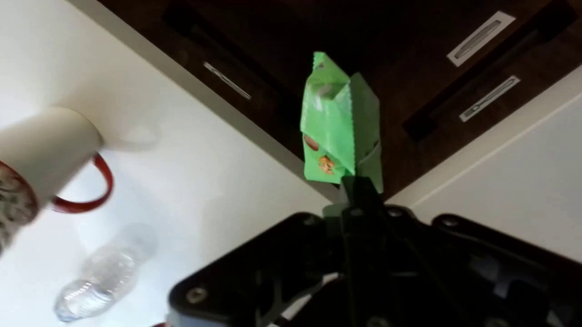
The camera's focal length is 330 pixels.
**Question:** what depth is the surface at <27, 70> at
Measure in mm.
**Answer:** 351 mm.

**Question:** dist the surface at <51, 36> to the crumpled packet located at <328, 118> in mm?
**Answer:** 321 mm.

**Question:** distance from camera to the surface at <227, 137> in mm?
**Answer:** 367 mm.

**Question:** Between the crumpled packet located at <328, 118> and the surface at <491, 41>, which is nearer the lens?
**Answer:** The crumpled packet located at <328, 118>.

